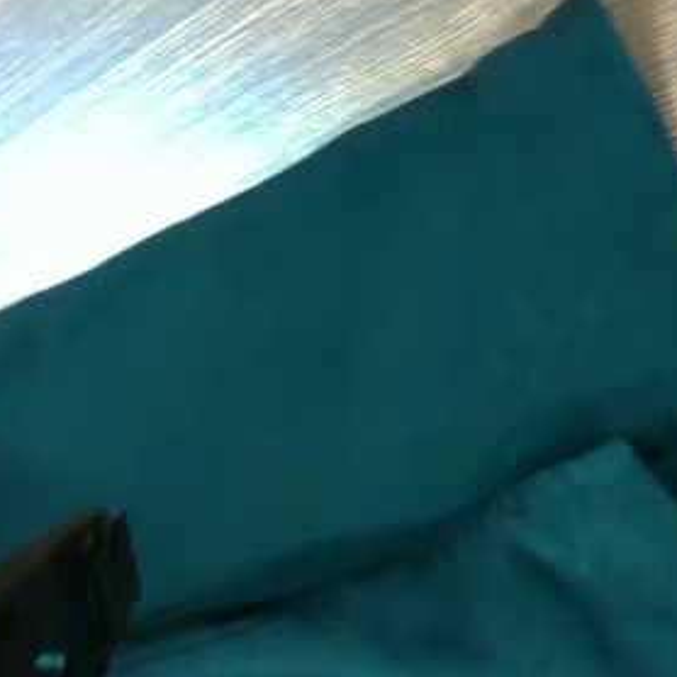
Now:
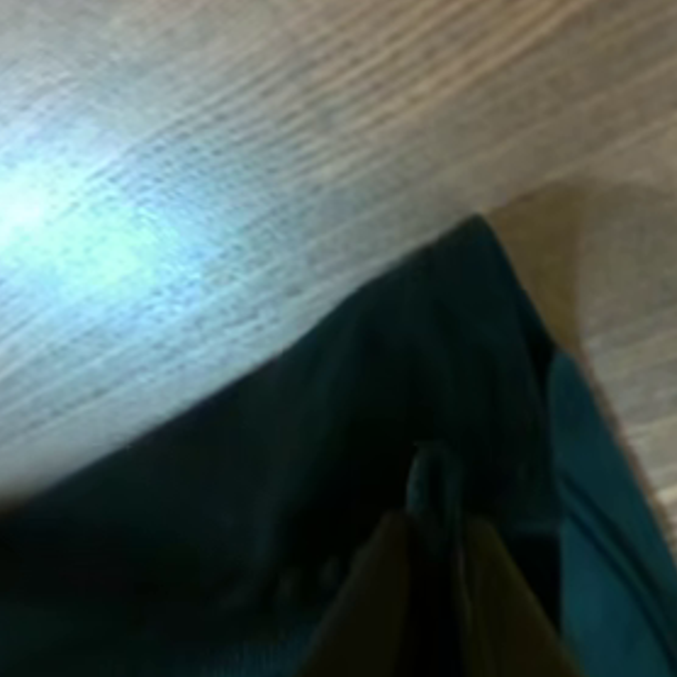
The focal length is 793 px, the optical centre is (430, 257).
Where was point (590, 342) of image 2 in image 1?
out of view
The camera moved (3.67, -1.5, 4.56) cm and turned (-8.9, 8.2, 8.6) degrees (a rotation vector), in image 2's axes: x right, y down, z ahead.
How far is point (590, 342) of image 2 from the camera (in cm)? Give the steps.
Match in image 1: out of view, so can't triangulate
Depth by eye ~ 20.6 cm
